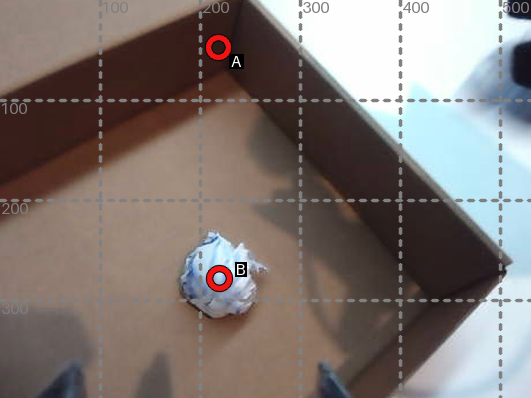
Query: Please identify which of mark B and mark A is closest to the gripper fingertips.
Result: Of the two candidates, mark B and mark A, the one nearest the TCP is mark B.
